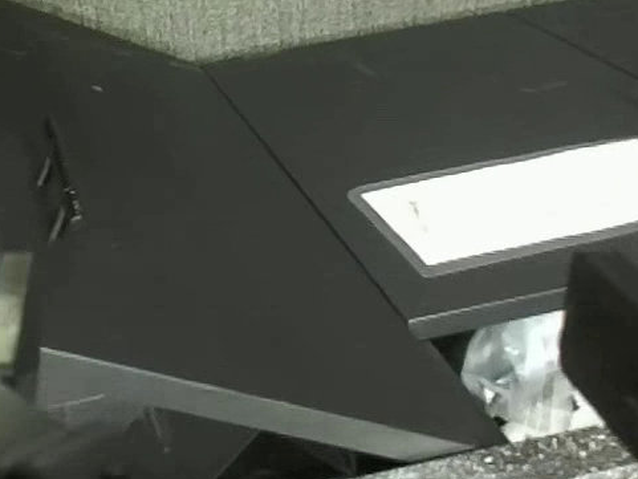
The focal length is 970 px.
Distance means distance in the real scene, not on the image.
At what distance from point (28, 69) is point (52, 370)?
467mm

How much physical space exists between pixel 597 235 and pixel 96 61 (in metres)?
0.51

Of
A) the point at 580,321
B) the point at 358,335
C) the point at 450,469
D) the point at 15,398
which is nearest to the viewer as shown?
the point at 15,398

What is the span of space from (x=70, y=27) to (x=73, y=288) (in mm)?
629

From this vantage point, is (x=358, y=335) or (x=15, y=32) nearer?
(x=358, y=335)

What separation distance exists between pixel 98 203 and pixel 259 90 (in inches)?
18.44

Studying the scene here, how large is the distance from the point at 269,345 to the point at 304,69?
618 millimetres

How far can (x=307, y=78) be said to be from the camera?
3.628 ft

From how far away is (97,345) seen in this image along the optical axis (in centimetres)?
47.8

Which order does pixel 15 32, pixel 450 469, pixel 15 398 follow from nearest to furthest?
pixel 15 398, pixel 450 469, pixel 15 32

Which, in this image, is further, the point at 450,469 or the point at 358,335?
the point at 358,335

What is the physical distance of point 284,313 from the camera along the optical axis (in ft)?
2.04

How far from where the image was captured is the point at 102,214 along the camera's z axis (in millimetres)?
626

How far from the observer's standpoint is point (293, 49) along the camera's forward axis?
124.6 centimetres

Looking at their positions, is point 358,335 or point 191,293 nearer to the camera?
point 191,293

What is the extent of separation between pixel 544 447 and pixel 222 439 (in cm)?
18.8

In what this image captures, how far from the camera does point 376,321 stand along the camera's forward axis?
2.213 feet

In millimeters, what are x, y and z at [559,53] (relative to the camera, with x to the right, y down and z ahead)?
(254, -203, 1115)

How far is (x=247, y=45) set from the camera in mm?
1238

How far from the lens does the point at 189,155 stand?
828 mm

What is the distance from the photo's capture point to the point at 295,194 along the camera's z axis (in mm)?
859

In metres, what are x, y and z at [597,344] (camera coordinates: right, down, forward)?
(0.042, 0.016, 0.162)

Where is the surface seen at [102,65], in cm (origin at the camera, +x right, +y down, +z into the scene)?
(-22.0, -17.8, 96.7)
